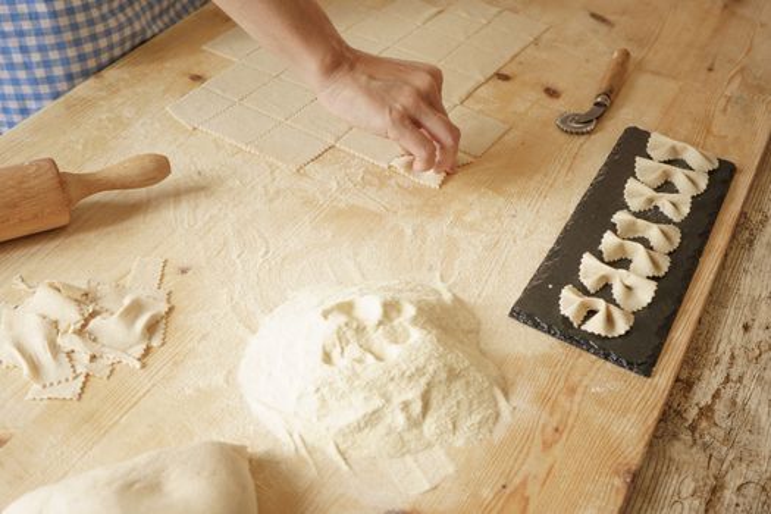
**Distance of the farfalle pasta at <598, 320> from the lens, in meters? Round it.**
0.84 m

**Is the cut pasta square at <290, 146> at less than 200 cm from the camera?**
yes

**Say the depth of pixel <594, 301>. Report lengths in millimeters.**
854 mm

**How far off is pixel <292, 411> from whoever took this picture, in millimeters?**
782 mm

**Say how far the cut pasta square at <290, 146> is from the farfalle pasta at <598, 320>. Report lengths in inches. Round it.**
13 in

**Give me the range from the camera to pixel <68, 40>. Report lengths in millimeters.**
1030 mm

